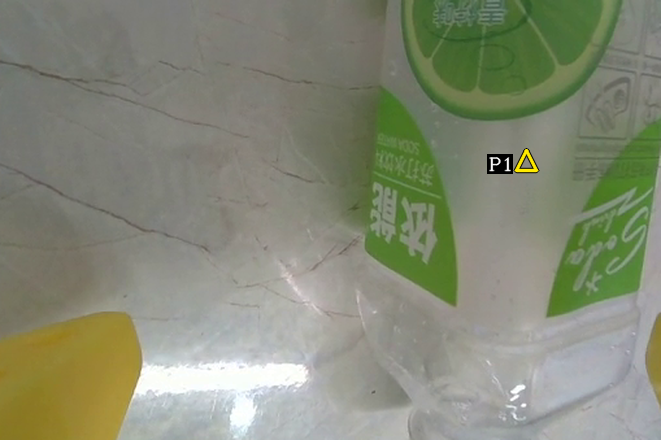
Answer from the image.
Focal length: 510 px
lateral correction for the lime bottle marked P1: right
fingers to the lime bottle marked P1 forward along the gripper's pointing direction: 1.1 centimetres
